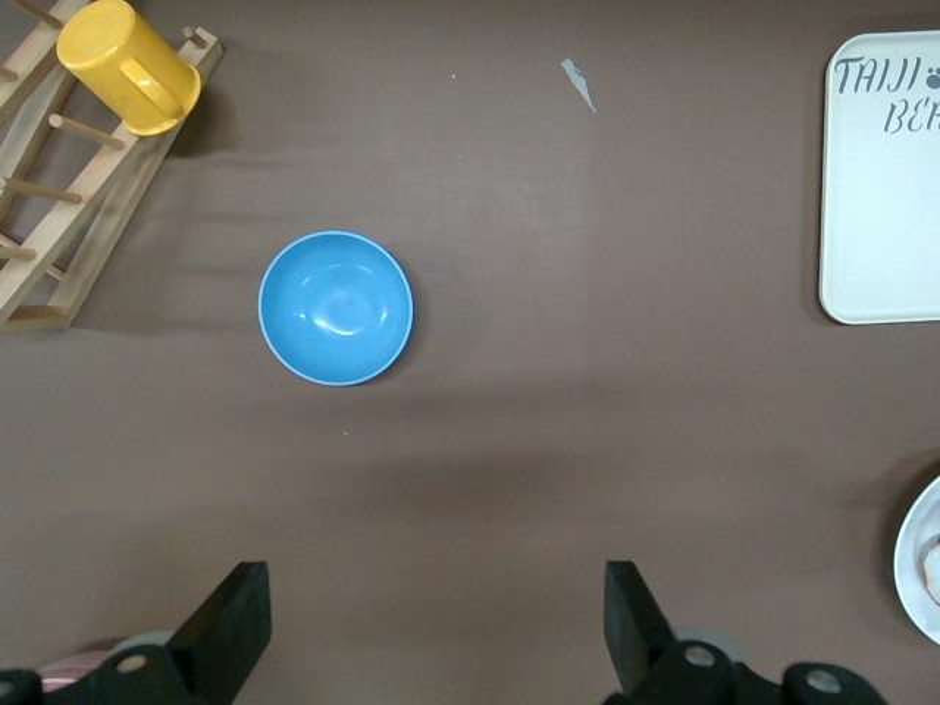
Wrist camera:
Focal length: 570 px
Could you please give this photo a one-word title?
Tableware
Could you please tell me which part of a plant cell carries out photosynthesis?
The chloroplast
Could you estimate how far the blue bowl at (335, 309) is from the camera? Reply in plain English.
Roughly 0.529 metres from the viewpoint.
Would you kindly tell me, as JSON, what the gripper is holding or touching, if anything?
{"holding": null, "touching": null}
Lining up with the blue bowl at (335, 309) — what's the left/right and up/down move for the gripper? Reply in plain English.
Approximately 0.120 metres to the left and 0.076 metres up.
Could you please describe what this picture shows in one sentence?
A brownish-grey surface seen from above holds a blue bowl, a wooden rack with a yellow mug on it, a white tray with lettering and part of a white dish, with dark gripper parts at the bottom edge.
